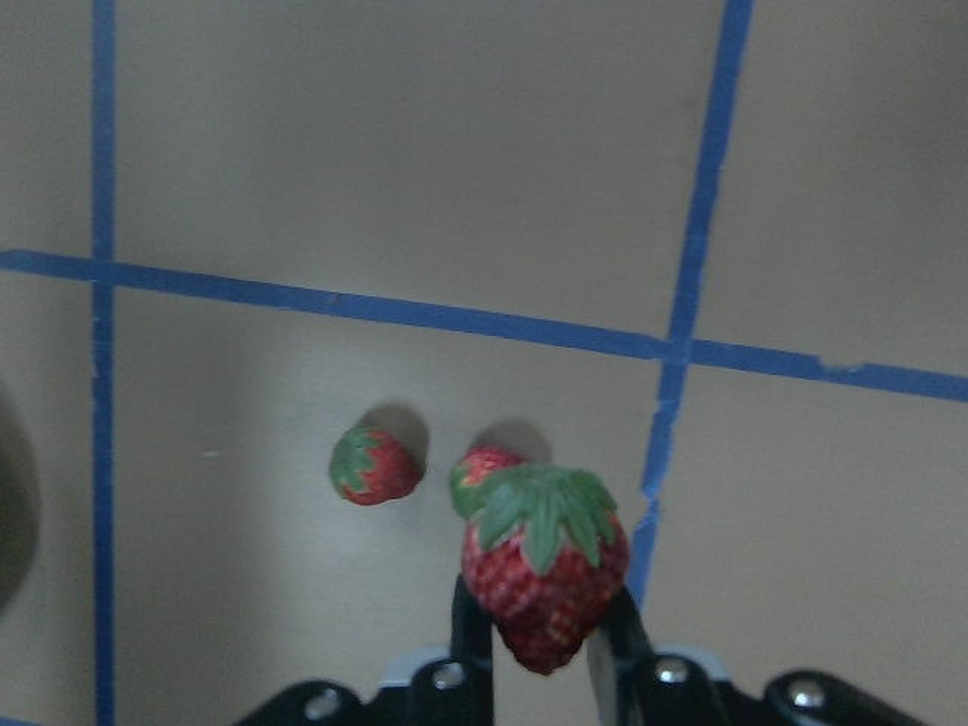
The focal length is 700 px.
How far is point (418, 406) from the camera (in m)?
0.29
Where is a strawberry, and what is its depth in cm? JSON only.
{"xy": [371, 468], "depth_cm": 26.9}
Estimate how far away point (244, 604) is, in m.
0.32
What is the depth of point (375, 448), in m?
0.27
